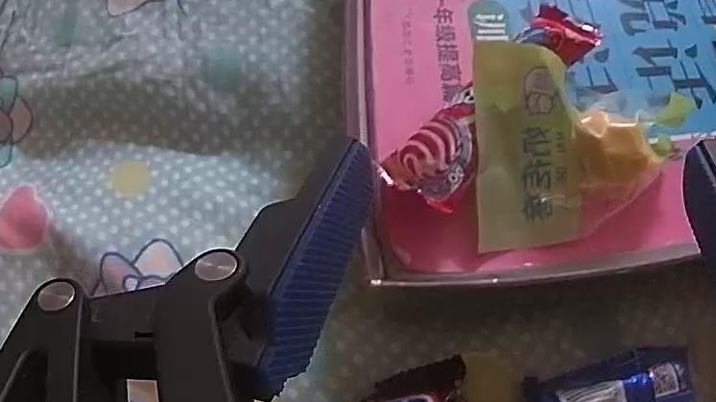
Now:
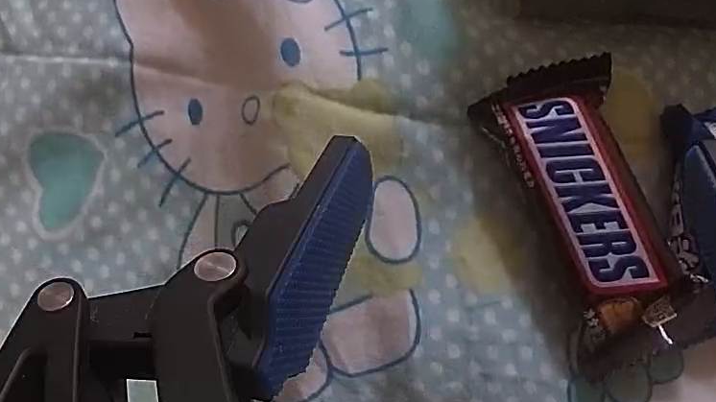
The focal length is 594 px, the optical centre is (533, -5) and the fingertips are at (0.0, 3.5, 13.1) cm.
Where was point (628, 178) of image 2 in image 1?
out of view
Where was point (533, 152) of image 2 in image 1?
out of view
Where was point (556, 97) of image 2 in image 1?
[417, 394]
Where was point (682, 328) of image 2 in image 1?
out of view
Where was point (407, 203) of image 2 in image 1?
out of view
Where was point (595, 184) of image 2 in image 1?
out of view
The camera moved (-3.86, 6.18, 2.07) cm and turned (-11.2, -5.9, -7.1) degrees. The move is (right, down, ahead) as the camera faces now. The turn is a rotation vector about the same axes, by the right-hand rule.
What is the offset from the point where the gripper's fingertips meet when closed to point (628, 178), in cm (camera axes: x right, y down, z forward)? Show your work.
In image 1: out of view, so can't triangulate
Estimated depth ≈ 14.6 cm
Right of the camera ≈ 2.4 cm
Down from the camera ≈ 4.7 cm
From the fingertips = (right, down, depth) - fingertips = (2.4, 4.7, 14.6) - (0.0, 3.5, 13.1) = (2.4, 1.2, 1.5) cm
If I closed now, would that point be between the fingertips? maybe
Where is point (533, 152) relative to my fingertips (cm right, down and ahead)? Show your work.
In image 1: out of view, so can't triangulate
Estimated depth ≈ 14.8 cm
Right of the camera = (x - centre x) · depth / focal length = (533 - 533) · 14.8 / 594 = 0.0 cm
Down from the camera = (y - centre y) · depth / focal length = (152 - (-5)) · 14.8 / 594 = 3.9 cm
From the fingertips = (right, down, depth) - fingertips = (0.0, 3.9, 14.8) - (0.0, 3.5, 13.1) = (0.0, 0.4, 1.7) cm
If I closed now, would that point be between the fingertips? no
